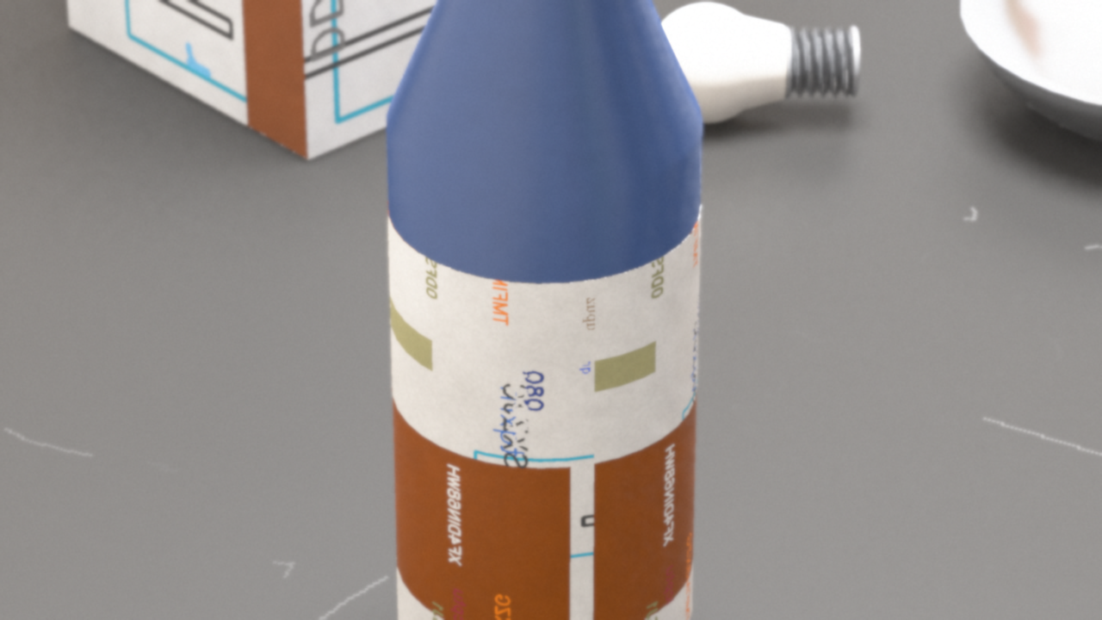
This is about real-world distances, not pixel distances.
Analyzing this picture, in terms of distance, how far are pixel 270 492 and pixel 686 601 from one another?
10.7cm

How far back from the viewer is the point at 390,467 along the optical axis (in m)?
0.770

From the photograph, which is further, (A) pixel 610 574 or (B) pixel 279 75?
(B) pixel 279 75

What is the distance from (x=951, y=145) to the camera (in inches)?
34.84

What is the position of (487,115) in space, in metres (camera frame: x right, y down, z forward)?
(-0.010, -0.032, 0.628)

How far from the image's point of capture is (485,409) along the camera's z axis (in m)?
0.652

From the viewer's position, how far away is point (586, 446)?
655 mm

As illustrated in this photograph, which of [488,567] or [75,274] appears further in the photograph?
[75,274]

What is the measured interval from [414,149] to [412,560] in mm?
83

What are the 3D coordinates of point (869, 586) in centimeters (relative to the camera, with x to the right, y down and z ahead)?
(6.1, 5.3, 73.5)

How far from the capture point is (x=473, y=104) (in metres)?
0.629

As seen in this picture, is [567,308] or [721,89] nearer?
[567,308]

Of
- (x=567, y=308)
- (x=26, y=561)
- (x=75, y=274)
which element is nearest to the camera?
(x=567, y=308)

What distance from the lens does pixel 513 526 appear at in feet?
2.173

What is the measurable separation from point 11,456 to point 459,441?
148 millimetres

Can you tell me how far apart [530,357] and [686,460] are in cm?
4.5

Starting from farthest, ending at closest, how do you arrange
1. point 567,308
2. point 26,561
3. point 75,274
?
1. point 75,274
2. point 26,561
3. point 567,308

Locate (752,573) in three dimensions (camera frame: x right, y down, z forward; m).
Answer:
(0.039, 0.050, 0.739)

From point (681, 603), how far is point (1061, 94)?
215mm

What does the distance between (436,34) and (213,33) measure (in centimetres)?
26.0

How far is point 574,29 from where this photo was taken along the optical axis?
0.625 m

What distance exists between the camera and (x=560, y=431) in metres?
0.652

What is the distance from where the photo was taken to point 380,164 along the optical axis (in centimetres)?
87.7
